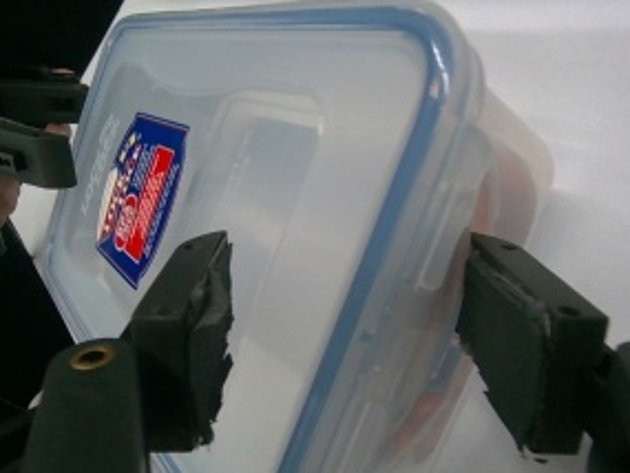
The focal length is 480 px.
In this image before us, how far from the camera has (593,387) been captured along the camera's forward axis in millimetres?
68

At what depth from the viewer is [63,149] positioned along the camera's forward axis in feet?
0.643

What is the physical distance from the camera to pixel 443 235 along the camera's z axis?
0.087 m

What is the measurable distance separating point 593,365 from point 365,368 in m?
0.035

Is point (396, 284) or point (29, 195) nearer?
point (396, 284)

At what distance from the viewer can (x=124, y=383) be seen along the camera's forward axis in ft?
0.198

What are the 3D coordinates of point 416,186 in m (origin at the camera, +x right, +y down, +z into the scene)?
(0.017, -0.008, 0.080)

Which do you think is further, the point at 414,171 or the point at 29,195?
the point at 29,195

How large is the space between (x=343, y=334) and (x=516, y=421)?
0.100 ft

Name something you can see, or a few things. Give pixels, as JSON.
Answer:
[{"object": "container", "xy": [301, 164]}]

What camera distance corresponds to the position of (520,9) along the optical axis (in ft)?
0.605

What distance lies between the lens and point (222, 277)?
8.8cm

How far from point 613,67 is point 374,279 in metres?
0.128

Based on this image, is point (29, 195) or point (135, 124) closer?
point (135, 124)

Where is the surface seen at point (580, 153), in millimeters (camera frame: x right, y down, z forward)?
(83, -26, 151)

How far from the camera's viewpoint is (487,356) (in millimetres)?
85

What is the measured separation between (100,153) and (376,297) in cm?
18.6

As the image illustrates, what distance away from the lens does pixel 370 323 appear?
0.081 m
